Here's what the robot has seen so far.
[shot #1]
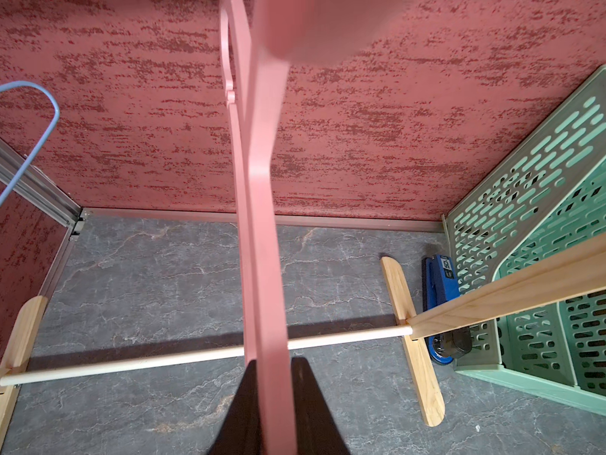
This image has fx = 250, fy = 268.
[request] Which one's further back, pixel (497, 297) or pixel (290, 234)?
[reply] It's pixel (290, 234).
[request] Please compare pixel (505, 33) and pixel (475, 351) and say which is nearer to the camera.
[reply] The nearer one is pixel (505, 33).
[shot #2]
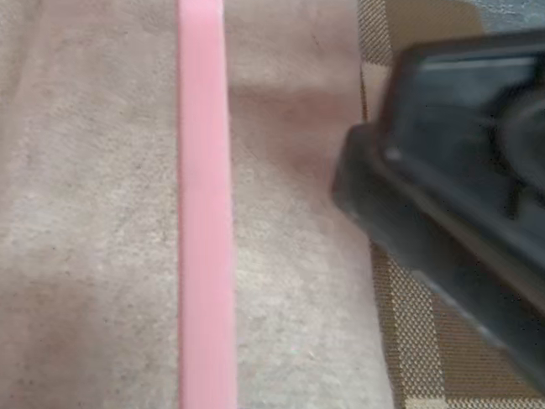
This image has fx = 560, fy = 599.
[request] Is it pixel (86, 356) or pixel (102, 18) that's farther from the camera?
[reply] Pixel (102, 18) is farther.
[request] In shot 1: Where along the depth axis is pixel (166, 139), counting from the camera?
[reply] Around 34.7 centimetres.
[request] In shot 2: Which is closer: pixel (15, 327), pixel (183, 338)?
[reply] I'd say pixel (183, 338).
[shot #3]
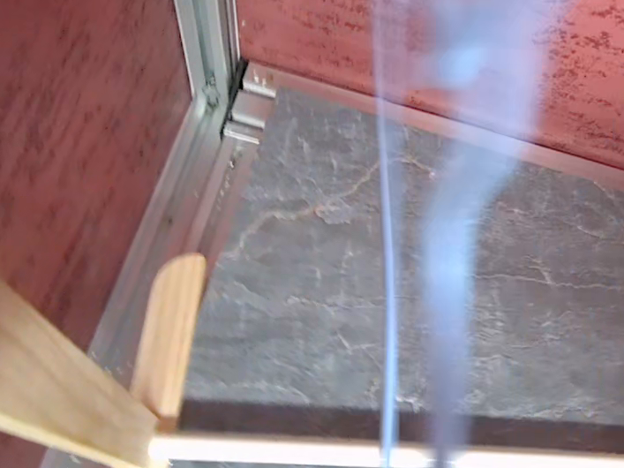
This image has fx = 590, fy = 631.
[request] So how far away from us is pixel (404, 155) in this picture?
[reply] Looks like 47.2 centimetres.
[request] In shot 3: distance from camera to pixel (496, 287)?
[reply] Estimated at 43.9 centimetres.
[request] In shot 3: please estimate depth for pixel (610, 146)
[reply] I'd say 48.0 centimetres.
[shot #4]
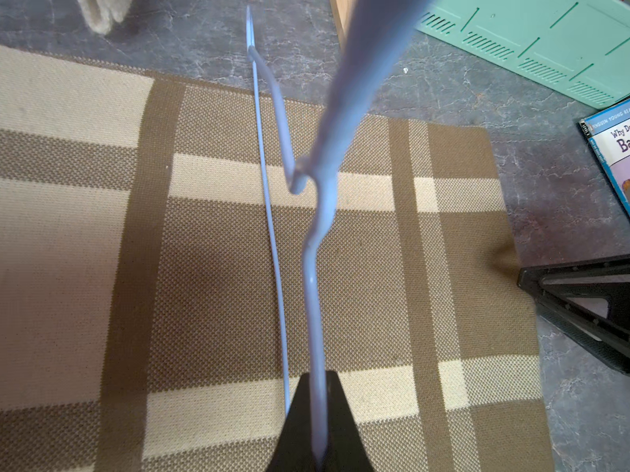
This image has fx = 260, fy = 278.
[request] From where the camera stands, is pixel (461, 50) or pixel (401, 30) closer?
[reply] Pixel (401, 30), I think.
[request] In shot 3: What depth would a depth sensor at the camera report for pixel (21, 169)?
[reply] Somewhere near 30.2 centimetres.
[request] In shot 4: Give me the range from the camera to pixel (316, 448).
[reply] It's 6.5 centimetres away.
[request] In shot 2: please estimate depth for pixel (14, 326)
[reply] Roughly 12.7 centimetres from the viewpoint.
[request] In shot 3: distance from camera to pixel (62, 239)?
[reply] The depth is 36.7 centimetres.
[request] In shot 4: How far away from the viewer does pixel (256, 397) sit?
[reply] About 16.8 centimetres.
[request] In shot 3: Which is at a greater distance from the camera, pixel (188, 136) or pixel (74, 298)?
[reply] Pixel (188, 136) is further.
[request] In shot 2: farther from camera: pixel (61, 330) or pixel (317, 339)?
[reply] Pixel (317, 339), by depth.
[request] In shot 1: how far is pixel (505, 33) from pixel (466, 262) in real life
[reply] About 28.8 centimetres apart.
